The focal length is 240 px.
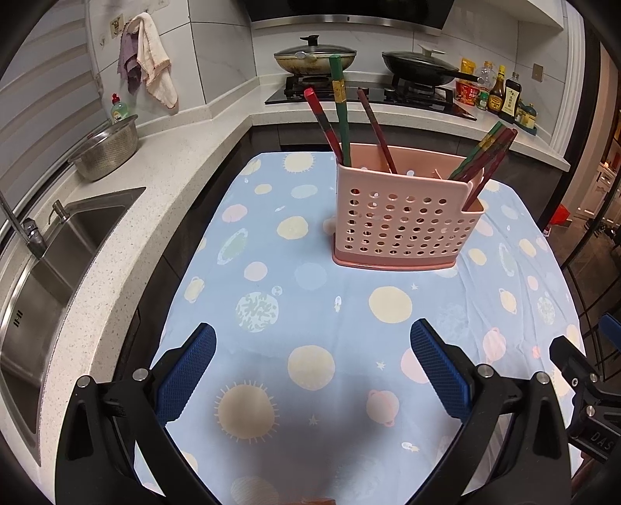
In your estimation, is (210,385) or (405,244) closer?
(210,385)

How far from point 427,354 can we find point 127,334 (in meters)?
0.331

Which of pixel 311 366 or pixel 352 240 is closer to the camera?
pixel 311 366

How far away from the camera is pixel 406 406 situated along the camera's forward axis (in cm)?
19.3

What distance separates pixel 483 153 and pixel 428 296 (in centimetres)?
18.5

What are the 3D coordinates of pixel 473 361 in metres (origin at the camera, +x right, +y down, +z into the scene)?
(0.192, 0.128, 0.212)

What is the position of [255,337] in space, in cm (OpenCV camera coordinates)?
(-6.2, 9.5, 25.1)

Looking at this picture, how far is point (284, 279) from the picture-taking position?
30.1 cm

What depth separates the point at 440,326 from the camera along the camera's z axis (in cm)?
24.6

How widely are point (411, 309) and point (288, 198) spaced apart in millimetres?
269

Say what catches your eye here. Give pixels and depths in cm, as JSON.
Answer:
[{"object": "pink perforated plastic utensil holder", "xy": [403, 221], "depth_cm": 24.4}, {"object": "pale blue planet-print tablecloth", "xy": [310, 310], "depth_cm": 27.2}]

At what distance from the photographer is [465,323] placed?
0.244 m

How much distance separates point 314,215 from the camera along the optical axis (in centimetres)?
37.2

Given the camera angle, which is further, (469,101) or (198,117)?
(469,101)

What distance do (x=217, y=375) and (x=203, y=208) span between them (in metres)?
0.325

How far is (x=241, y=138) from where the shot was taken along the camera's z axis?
1.938ft

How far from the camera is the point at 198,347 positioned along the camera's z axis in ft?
0.284

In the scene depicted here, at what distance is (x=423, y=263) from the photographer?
298 millimetres
